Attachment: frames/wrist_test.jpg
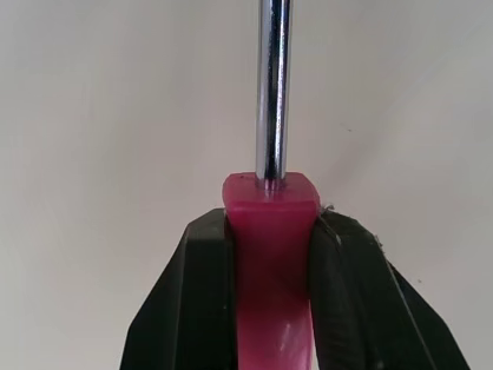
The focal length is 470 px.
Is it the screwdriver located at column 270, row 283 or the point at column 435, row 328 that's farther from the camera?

the screwdriver located at column 270, row 283

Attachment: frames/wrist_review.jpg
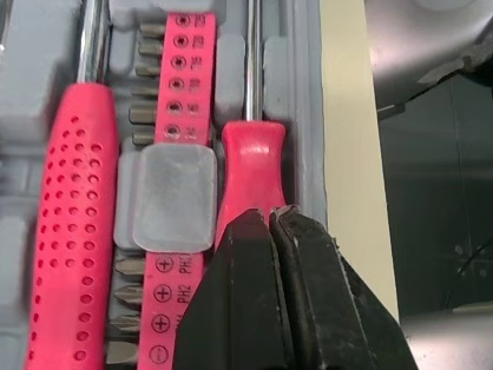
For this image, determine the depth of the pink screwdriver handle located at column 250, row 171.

12.3 centimetres

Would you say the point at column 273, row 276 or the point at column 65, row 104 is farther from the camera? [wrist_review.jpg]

the point at column 65, row 104

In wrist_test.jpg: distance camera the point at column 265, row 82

8.7 centimetres

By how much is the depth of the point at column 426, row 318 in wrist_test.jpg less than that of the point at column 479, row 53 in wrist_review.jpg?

20.5 centimetres

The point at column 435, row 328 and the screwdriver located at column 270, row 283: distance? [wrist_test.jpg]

3.2 centimetres

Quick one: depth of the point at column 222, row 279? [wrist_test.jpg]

7.0 centimetres

